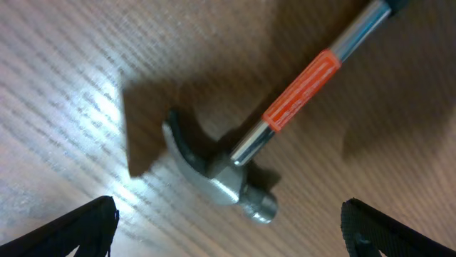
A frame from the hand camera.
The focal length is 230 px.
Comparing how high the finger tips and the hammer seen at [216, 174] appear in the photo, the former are lower.
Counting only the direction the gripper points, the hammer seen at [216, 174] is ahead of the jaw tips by 0.008 m.
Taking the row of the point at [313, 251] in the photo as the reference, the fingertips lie above it.
